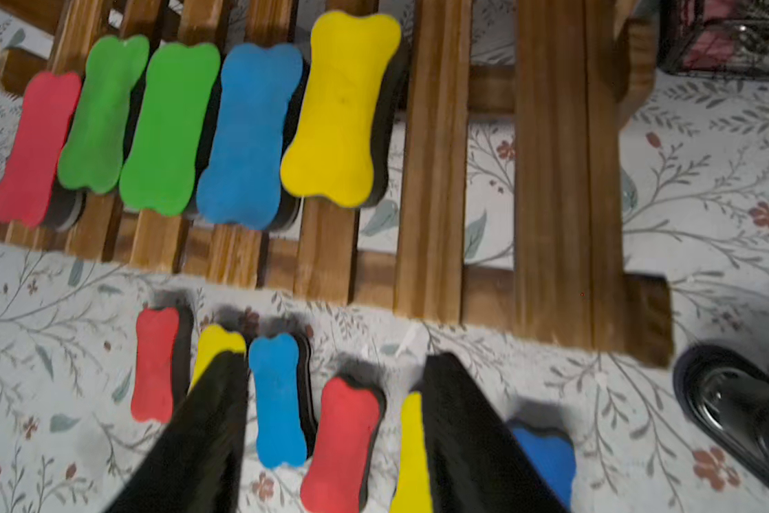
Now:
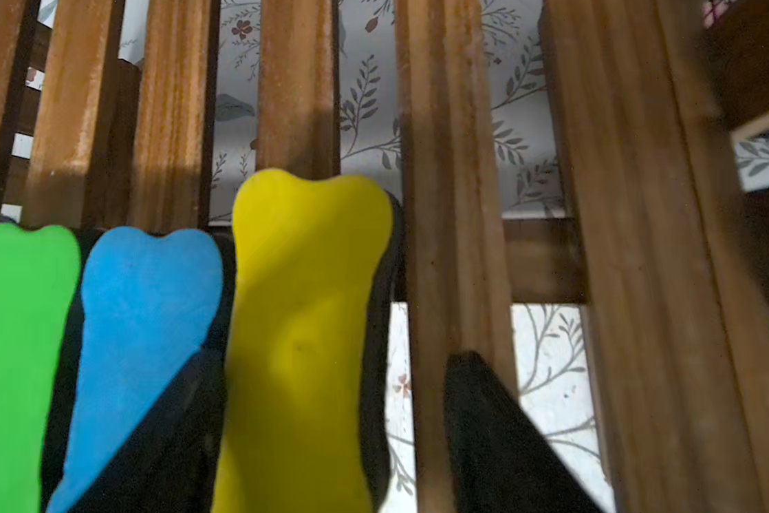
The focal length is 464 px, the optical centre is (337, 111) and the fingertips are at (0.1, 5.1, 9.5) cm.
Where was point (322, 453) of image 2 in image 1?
[348, 150]
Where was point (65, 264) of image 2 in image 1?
[211, 61]
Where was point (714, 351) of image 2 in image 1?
[578, 124]
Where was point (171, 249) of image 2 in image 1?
[273, 54]
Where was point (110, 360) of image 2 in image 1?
[235, 110]
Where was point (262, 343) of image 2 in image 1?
[321, 98]
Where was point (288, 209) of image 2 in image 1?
[342, 32]
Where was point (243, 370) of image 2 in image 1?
[309, 111]
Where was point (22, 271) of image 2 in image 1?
[186, 65]
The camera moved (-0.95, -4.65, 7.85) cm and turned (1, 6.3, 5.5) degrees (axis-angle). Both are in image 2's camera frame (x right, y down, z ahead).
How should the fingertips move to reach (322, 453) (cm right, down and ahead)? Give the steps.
In image 1: (348, 150)
Lens distortion: small
Without the rotation = (348, 150) rotated by (-1, -6.3, -5.5) degrees = (301, 160)
Parallax in y = 160 − 453 = -293 px
Pixels from centre = 160 − 111 = 49 px
Depth = (focal length × move down − pixels from centre × move ahead) ÷ parallax = (464 × (-4.65) − 49 × 7.85) ÷ (-293) = (-2157.6 − 384.65) ÷ (-293) = -2542.25 ÷ (-293) = 8.7 cm
Right of the camera ≈ -0.3 cm
Down from the camera ≈ 6.0 cm
From the fingertips = (right, down, depth) − fingertips = (-0.3, 6.0, 8.7) − (0.1, 5.1, 9.5) = (-0.4, 0.9, -0.8) cm
Between the fingers? yes
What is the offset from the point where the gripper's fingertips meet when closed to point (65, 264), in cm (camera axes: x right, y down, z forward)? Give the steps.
In image 1: (211, 61)
Lens distortion: small, but non-square pixels can throw off triangulation
Depth by eye ≈ 11.9 cm
Right of the camera ≈ -7.0 cm
Down from the camera ≈ 3.6 cm
From the fingertips = (right, down, depth) − fingertips = (-7.0, 3.6, 11.9) − (0.1, 5.1, 9.5) = (-7.1, -1.5, 2.4) cm
Between the fingers? no
